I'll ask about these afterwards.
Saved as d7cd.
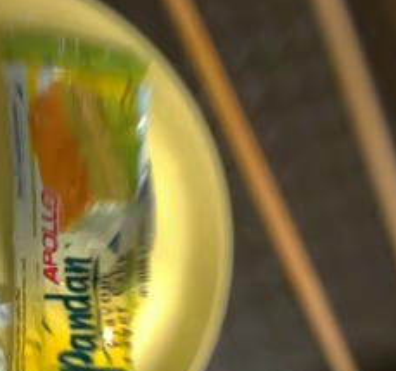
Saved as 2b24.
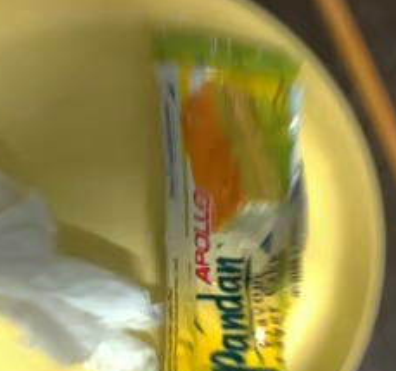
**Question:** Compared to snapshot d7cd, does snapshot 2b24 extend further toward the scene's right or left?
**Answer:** Left

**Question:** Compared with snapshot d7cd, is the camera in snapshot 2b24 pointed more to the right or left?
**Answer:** Left

